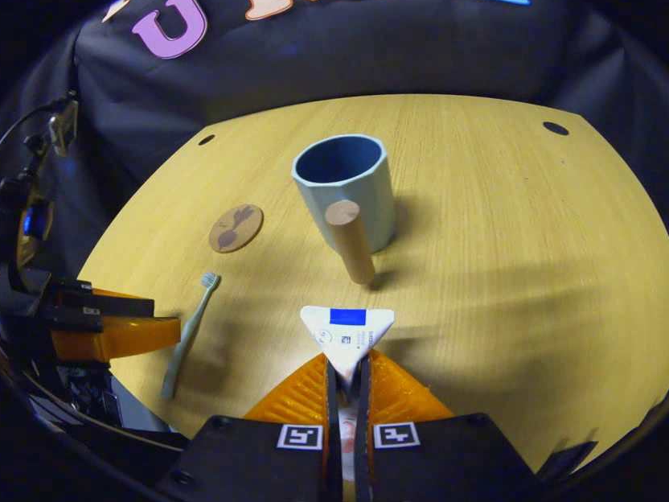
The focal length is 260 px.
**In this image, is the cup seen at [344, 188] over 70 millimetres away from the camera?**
Yes

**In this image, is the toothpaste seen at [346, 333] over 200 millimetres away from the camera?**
No

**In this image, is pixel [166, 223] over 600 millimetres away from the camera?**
No

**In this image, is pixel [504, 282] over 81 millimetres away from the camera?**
Yes

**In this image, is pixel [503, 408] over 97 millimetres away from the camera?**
Yes

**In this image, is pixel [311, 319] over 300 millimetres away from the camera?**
No

